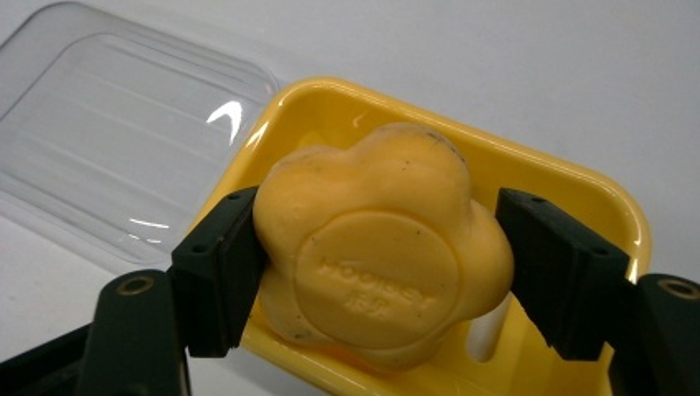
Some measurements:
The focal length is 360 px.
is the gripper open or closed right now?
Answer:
Partly open, closed around an object
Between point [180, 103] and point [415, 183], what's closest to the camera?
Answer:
Point [415, 183] is nearer.
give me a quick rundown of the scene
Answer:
Two black gripper fingers are on either side of a yellow-orange soap with raised lettering, over a yellow plastic dish. A clear plastic lid lies beside the dish on a pale, plain surface.
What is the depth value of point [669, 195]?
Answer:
Close to 148 mm.
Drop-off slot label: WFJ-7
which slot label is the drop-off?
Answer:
The drop-off slot is WFJ-7.
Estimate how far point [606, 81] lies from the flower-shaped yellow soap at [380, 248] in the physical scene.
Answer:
165 mm or so.
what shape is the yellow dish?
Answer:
It's a rectangle with rounded corners.
